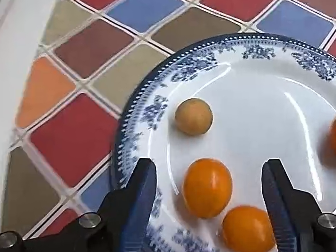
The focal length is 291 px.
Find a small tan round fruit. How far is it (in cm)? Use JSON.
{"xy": [194, 116], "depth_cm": 20.7}
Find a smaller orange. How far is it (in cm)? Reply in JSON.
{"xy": [249, 230], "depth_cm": 15.3}
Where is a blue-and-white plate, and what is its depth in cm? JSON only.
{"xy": [262, 49], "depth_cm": 26.2}
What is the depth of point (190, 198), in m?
0.168
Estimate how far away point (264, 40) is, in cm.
26.5
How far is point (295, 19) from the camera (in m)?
0.306
